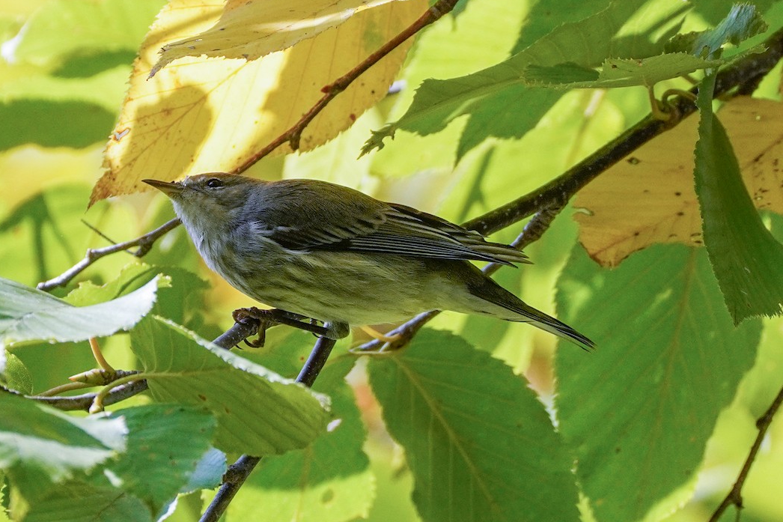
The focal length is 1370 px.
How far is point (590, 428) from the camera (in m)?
0.336
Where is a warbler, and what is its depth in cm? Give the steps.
Pixel: (344, 252)
Opposite edges: (144, 180), (593, 345)
Apparent size = √((593 − 144)² + (345 − 180)²) = 478 px
Real size ≈ 13.7 cm
Distance = focal length × real size ÷ apparent size = 1370 × 13.7 ÷ 478 = 39.3 cm
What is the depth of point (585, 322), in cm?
34.2
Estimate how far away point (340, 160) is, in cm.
38.9
